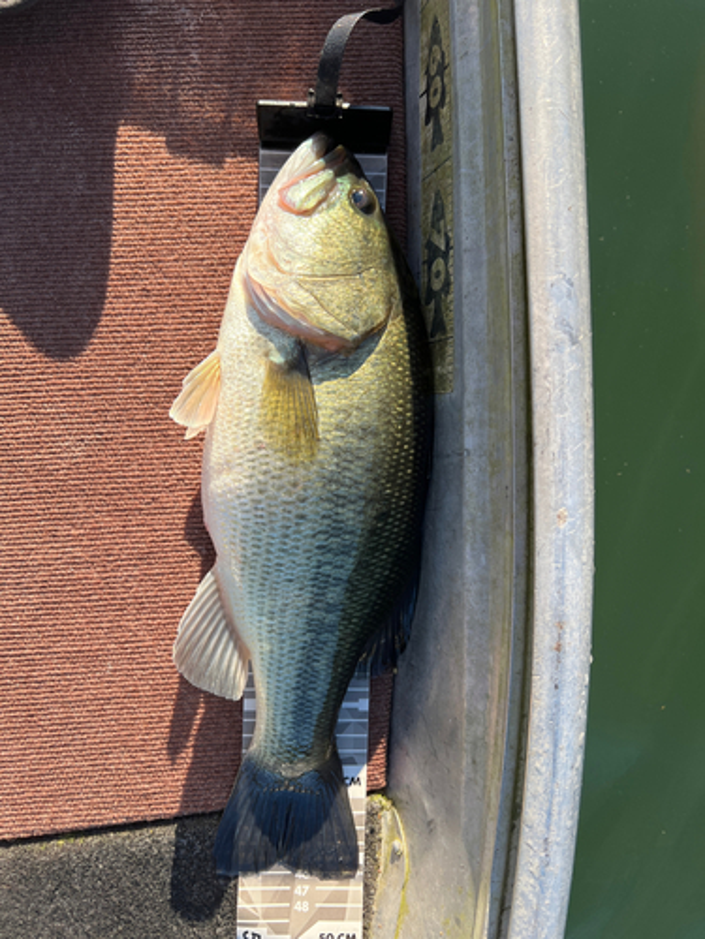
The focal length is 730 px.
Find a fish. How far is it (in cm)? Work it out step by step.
Location: (305, 500)
Opposite edges: (282, 861), (328, 139)
Span in pixels = √((328 − 282)² + (861 − 139)²) = 723 px
True span ≈ 45.0 cm
Distance = focal length × true span / span in pixels = 730 × 45.0 / 723 = 45.4 cm
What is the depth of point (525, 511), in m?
0.431
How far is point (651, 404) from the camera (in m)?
0.555
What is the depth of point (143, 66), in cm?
56.3
